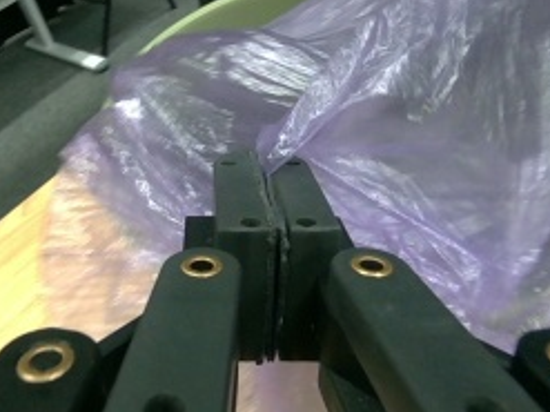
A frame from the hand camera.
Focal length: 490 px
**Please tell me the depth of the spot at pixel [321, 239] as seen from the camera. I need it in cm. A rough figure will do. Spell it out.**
eight centimetres

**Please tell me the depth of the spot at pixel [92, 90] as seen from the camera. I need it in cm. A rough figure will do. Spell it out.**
one hundred seventy-two centimetres

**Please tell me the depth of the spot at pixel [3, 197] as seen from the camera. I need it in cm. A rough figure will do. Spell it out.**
one hundred thirty-nine centimetres

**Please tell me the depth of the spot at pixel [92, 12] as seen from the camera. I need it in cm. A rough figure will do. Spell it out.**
two hundred twelve centimetres

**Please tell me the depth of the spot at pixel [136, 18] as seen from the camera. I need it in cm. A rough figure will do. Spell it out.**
two hundred two centimetres

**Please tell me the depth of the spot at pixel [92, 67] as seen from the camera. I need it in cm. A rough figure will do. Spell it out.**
one hundred seventy-seven centimetres

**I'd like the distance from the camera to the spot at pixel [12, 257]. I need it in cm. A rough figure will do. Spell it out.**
forty-one centimetres

